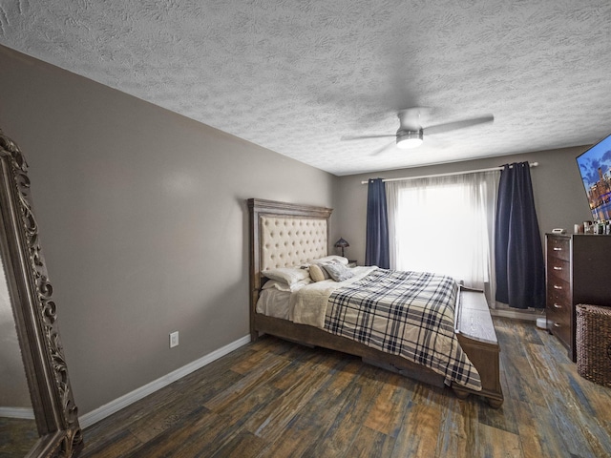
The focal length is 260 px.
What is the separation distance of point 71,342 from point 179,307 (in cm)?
75

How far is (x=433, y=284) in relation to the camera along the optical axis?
3.02 meters

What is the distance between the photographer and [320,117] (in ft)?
7.82

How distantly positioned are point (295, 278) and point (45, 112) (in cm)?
242

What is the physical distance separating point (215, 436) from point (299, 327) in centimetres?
129

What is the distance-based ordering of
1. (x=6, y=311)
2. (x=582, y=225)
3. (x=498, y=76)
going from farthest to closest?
(x=582, y=225) > (x=498, y=76) > (x=6, y=311)

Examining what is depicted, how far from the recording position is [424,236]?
4219 mm

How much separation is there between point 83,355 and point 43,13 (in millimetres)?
1932

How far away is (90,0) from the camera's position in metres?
1.13

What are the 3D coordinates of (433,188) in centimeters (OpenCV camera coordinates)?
(206, -65, 414)

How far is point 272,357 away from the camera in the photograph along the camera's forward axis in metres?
2.68

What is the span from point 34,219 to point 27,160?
45 centimetres

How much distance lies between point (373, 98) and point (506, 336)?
3.14 metres

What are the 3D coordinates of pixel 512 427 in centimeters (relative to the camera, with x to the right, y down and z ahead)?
(135, 130, 169)

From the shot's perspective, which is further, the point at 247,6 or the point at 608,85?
the point at 608,85

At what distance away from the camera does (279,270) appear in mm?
3086

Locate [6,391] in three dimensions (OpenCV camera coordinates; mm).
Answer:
(-1289, 701, 1110)

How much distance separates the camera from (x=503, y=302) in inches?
145

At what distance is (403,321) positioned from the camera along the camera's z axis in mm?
2234

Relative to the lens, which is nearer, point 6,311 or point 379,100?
point 6,311

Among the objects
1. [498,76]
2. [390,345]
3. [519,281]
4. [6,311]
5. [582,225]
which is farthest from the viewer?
[519,281]

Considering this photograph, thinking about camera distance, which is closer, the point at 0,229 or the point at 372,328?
the point at 0,229

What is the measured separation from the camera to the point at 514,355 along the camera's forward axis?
2625 mm
